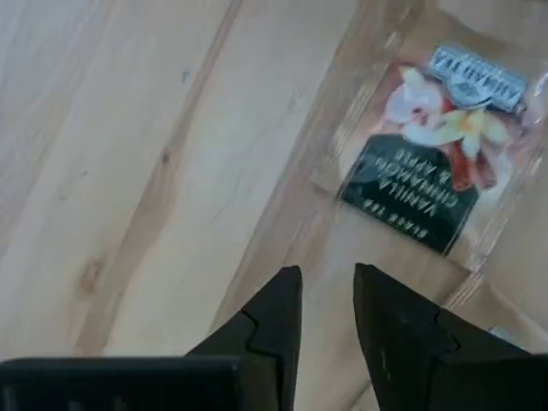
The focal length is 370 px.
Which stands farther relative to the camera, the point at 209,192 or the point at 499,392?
the point at 209,192

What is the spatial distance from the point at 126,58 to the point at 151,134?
0.109 ft

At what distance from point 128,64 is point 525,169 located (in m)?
0.155

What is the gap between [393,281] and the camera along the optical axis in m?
0.090

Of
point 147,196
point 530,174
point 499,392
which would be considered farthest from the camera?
point 147,196

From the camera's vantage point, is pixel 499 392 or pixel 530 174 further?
pixel 530 174

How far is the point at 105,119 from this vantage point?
0.154m

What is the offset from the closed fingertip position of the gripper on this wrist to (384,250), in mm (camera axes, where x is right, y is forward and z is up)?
(25, 23, 4)

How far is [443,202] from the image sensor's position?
0.128 metres

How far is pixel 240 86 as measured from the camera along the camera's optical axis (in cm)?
14.3

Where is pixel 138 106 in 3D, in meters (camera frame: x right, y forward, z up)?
(-0.054, 0.151, 0.040)

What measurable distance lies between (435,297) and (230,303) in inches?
2.97

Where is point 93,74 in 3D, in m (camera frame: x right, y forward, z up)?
(-0.075, 0.156, 0.054)

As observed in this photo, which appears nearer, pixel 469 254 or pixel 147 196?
pixel 469 254

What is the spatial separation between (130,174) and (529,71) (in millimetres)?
152

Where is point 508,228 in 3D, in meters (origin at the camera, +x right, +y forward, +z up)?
(0.081, 0.124, -0.008)

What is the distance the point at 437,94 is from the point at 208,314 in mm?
118

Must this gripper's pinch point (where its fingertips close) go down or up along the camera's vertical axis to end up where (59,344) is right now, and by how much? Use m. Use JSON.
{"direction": "down", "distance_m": 0.037}

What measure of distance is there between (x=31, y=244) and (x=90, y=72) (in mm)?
77

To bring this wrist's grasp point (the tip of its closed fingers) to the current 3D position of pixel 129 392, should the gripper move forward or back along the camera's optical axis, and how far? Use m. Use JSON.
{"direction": "back", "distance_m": 0.072}

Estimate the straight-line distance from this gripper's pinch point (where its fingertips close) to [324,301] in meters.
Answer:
0.031

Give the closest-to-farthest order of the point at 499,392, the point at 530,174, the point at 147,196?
the point at 499,392, the point at 530,174, the point at 147,196

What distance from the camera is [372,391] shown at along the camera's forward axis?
0.426 ft

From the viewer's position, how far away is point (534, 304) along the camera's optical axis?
4.78 inches

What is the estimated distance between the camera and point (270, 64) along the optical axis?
0.464ft

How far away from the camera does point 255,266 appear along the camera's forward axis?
14.1 centimetres

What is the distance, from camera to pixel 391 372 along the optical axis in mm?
76
